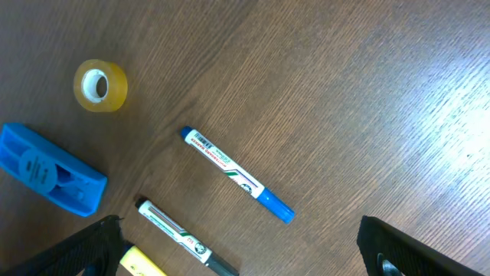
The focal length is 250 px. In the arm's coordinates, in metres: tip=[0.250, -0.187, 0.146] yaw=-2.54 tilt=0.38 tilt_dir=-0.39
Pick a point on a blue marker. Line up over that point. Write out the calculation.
Blue marker: pixel (196, 140)
Where the gripper would land: (278, 155)
Error right in the image ≈ -0.080 m
Error up in the image ≈ 0.014 m
Image right, in the arm's axes = (cos(yaw), sin(yaw)) = (cos(-2.54), sin(-2.54)) = (-0.824, -0.566)
Image up, in the arm's axes = (-sin(yaw), cos(yaw)) = (0.566, -0.824)
Move = error right × image right + error up × image up = -0.080 × (-0.824, -0.566) + 0.014 × (0.566, -0.824) = (0.074, 0.034) m
Goal = tip + move = (0.250, -0.187) + (0.074, 0.034) = (0.324, -0.153) m
Length of the move = √(0.074² + 0.034²) = 0.081 m
Lined up before the move (within 0.02 m)? 0.081 ≥ 0.02, so no
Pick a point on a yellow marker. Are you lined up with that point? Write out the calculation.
Yellow marker: pixel (136, 263)
Where the gripper would land: (278, 155)
Error right in the image ≈ -0.160 m
Error up in the image ≈ -0.133 m
Image right, in the arm's axes = (cos(yaw), sin(yaw)) = (cos(-2.54), sin(-2.54)) = (-0.824, -0.566)
Image up, in the arm's axes = (-sin(yaw), cos(yaw)) = (0.566, -0.824)
Move = error right × image right + error up × image up = -0.160 × (-0.824, -0.566) + (-0.133) × (0.566, -0.824) = (0.057, 0.200) m
Goal = tip + move = (0.250, -0.187) + (0.057, 0.200) = (0.307, 0.013) m
Length of the move = √(0.057² + 0.200²) = 0.208 m
Lined up (within 0.02 m)? 0.208 ≥ 0.02, so no
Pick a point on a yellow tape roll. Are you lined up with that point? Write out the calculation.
Yellow tape roll: pixel (99, 83)
Where the gripper would land: (278, 155)
Error right in the image ≈ -0.205 m
Error up in the image ≈ 0.075 m
Image right, in the arm's axes = (cos(yaw), sin(yaw)) = (cos(-2.54), sin(-2.54)) = (-0.824, -0.566)
Image up, in the arm's axes = (-sin(yaw), cos(yaw)) = (0.566, -0.824)
Move = error right × image right + error up × image up = -0.205 × (-0.824, -0.566) + 0.075 × (0.566, -0.824) = (0.211, 0.054) m
Goal = tip + move = (0.250, -0.187) + (0.211, 0.054) = (0.461, -0.133) m
Length of the move = √(0.211² + 0.054²) = 0.218 m
Lined up (within 0.02 m)? 0.218 ≥ 0.02, so no
